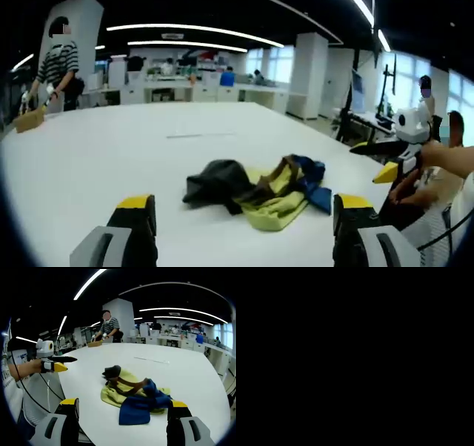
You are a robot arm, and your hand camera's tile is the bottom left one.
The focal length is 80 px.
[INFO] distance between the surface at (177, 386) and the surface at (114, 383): 10.5 in
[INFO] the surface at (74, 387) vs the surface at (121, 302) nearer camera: The surface at (74, 387)
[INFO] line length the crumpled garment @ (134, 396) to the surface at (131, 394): 0.7 in
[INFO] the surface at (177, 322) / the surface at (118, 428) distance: 259.6 in
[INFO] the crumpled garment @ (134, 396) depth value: 9.3 in
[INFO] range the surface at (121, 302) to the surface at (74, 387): 133.2 in
